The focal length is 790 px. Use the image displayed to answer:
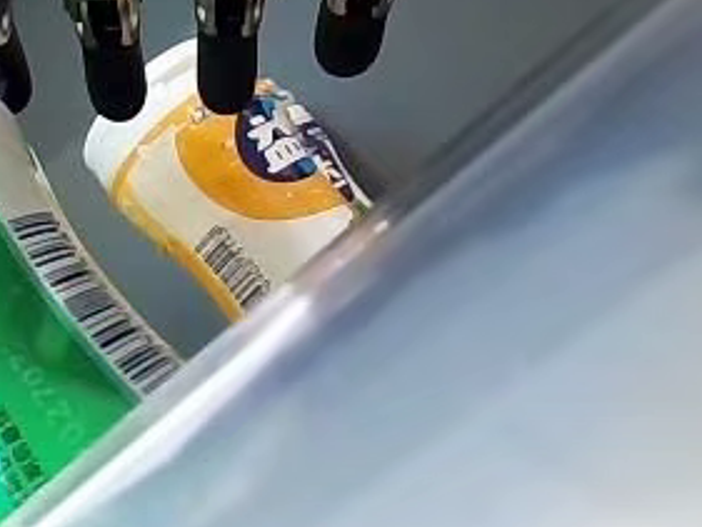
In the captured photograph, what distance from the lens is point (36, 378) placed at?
0.377ft

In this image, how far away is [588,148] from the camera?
84mm

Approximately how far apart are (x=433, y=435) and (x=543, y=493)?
16mm

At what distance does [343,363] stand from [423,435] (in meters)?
0.012

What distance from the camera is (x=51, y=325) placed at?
11.8 cm

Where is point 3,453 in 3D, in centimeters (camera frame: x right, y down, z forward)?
(-5.2, 2.9, 11.2)

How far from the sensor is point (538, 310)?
0.093m

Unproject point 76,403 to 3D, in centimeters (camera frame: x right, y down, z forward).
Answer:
(-4.2, 2.2, 11.7)

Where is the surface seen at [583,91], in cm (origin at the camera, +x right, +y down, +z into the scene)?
(2.2, -1.7, 8.4)

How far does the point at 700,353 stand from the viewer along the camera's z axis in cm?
10.2

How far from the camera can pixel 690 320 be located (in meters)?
0.099

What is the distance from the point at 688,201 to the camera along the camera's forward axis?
9.1 centimetres

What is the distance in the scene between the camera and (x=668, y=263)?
9.5 cm

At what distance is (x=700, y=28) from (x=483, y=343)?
0.122 ft

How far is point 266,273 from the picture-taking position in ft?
0.725
